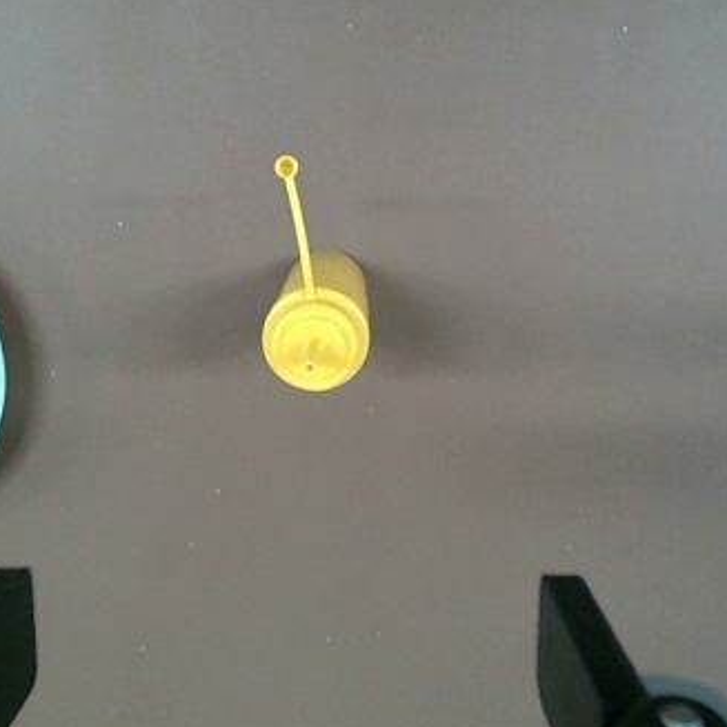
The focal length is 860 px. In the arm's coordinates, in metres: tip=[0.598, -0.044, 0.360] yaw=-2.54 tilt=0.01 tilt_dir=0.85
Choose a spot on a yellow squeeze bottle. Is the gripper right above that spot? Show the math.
Yellow squeeze bottle: pixel (316, 321)
Going straight down, the gripper lands at: (326, 363)
Error right in the image ≈ -0.004 m
Error up in the image ≈ 0.017 m
Image right, in the arm's axes = (cos(yaw), sin(yaw)) = (cos(-2.54), sin(-2.54)) = (-0.824, -0.566)
Image up, in the arm's axes = (-sin(yaw), cos(yaw)) = (0.566, -0.824)
Move = error right × image right + error up × image up = -0.004 × (-0.824, -0.566) + 0.017 × (0.566, -0.824) = (0.013, -0.012) m
Goal = tip + move = (0.598, -0.044) + (0.013, -0.012) = (0.611, -0.056) m
Distance to move = √(0.013² + (-0.012)²) = 0.018 m
Lined up (within 0.02 m)? 0.018 < 0.02, so yes
